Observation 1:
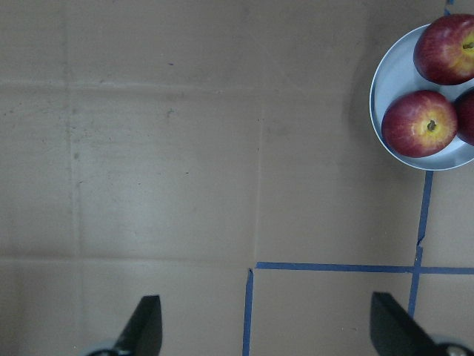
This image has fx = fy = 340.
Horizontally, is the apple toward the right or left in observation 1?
Right.
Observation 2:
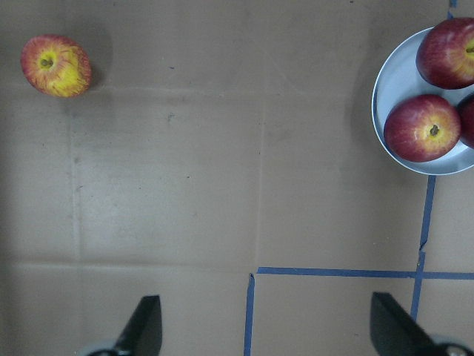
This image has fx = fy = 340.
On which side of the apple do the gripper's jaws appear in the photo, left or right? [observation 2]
Right.
